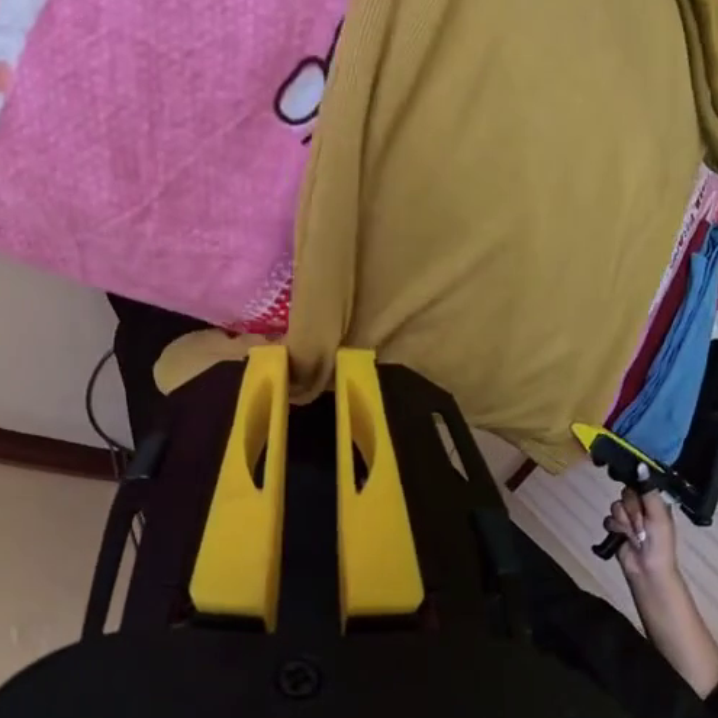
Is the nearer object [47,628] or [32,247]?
[32,247]

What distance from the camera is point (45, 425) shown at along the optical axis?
0.678 metres

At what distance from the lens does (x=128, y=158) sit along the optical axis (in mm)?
91

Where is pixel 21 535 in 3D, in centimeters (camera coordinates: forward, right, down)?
(51.5, -57.8, 31.3)

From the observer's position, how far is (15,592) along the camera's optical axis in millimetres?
436

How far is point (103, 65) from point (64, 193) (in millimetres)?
37

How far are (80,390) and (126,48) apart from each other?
0.796 meters

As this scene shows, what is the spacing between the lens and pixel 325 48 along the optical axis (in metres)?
0.099

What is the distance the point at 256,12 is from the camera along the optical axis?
82 millimetres

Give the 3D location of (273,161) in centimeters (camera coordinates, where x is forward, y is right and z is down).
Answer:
(11.4, -2.5, -6.0)

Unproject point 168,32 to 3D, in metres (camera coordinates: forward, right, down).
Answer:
(0.075, -0.045, -0.081)

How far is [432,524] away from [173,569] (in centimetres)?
4.9

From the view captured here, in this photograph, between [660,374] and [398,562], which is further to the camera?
[660,374]

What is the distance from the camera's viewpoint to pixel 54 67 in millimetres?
65

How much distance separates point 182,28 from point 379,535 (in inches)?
4.90

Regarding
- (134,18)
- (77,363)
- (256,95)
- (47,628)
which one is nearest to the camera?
(134,18)

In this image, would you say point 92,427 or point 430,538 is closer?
point 430,538

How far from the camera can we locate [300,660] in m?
0.048

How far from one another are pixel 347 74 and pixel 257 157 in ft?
0.117

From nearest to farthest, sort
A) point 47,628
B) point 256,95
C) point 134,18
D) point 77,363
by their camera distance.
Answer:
point 134,18
point 256,95
point 47,628
point 77,363

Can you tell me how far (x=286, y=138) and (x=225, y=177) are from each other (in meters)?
0.022

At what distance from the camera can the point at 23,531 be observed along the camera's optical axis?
52.5cm

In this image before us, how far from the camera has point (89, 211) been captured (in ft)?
0.316
